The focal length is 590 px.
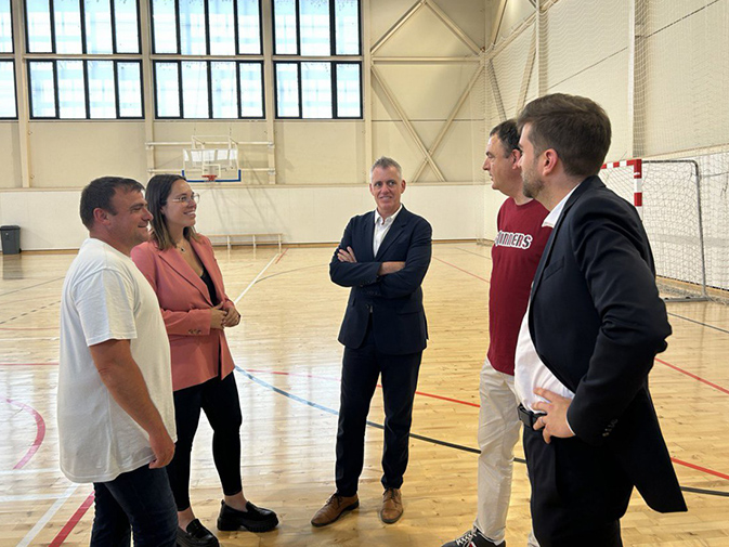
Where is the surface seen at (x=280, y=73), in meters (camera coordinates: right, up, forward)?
(-2.78, 6.60, 19.33)

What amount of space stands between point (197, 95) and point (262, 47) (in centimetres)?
265

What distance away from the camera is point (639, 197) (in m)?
8.21

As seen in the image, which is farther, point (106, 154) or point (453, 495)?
point (106, 154)

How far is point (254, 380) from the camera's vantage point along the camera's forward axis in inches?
211

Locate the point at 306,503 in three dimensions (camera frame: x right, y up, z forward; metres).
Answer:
(-0.32, -1.24, 3.17)

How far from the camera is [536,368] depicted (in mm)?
1557

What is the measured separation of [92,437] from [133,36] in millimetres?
19981

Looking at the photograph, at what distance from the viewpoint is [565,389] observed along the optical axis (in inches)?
58.2

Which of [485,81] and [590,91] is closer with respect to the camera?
[590,91]

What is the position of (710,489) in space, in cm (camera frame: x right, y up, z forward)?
(187, -117, 316)

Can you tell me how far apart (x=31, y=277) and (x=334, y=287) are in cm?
714

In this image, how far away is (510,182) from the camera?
2476 millimetres

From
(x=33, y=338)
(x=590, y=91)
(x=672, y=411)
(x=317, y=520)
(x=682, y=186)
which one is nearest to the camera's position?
(x=317, y=520)

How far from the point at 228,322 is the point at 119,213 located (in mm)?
1051

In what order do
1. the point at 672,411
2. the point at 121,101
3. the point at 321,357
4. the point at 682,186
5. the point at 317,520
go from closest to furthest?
the point at 317,520
the point at 672,411
the point at 321,357
the point at 682,186
the point at 121,101

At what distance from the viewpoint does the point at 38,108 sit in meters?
18.8

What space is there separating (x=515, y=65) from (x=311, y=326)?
12.4m

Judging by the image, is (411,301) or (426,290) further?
(426,290)

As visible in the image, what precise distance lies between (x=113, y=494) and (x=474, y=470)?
2.20 metres

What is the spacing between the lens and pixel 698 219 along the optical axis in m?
9.45

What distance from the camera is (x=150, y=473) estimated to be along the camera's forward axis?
195 cm

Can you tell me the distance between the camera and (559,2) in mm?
13745
